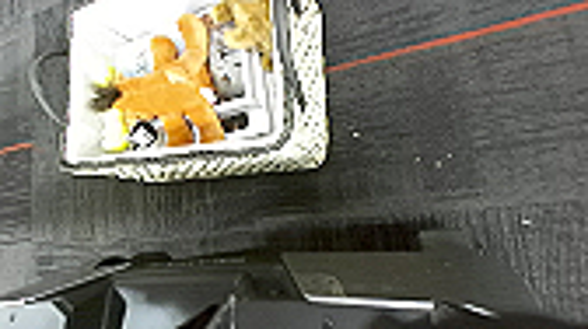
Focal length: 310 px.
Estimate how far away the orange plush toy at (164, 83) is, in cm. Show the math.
Physical size ≈ 12.9 cm
Edge pixels: (121, 89), (208, 77)
Size in the image = √((208 − 121)² + (89 − 77)²) = 88 px
Depth = focal length × physical size / size in the image = 310 × 12.9 / 88 = 45.4 cm
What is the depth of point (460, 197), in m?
0.431
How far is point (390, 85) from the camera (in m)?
0.481
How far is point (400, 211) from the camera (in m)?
0.459
